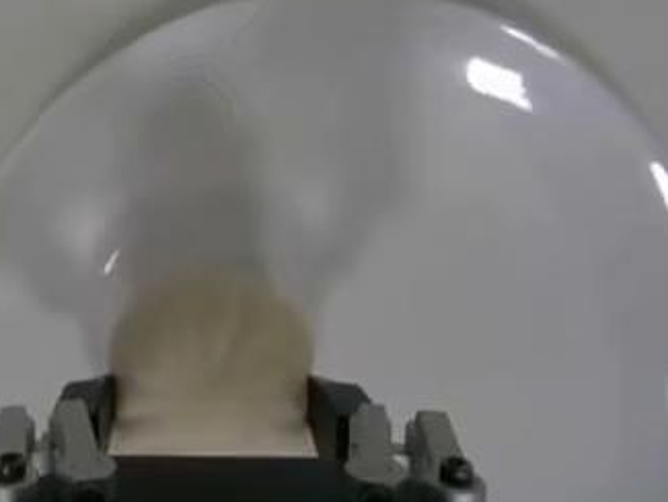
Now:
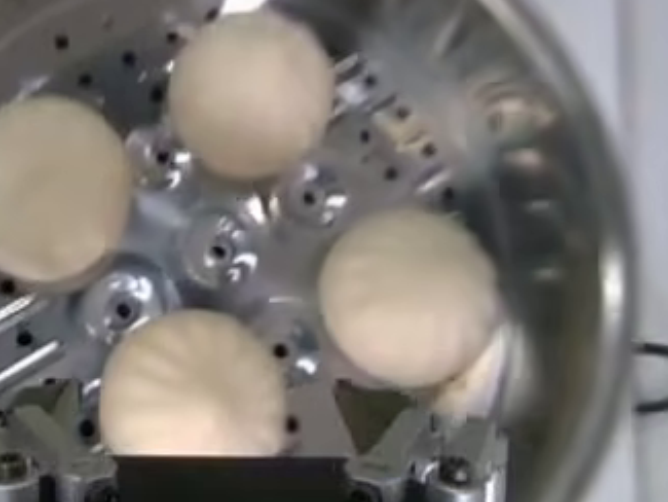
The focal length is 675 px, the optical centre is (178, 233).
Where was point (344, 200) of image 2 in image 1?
out of view
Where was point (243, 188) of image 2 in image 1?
out of view
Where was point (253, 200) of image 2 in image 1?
out of view
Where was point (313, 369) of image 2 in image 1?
out of view
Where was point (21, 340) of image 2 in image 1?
out of view
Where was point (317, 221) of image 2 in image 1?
out of view
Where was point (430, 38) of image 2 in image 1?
out of view
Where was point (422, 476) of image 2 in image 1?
on the gripper
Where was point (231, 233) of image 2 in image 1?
out of view
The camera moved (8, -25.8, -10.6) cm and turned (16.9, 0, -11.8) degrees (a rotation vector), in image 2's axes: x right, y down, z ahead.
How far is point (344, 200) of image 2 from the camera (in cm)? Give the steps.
In image 1: out of view, so can't triangulate
Estimated depth: about 31.4 cm
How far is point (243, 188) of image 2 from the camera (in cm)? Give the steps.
In image 1: out of view, so can't triangulate
Estimated depth: about 30.9 cm
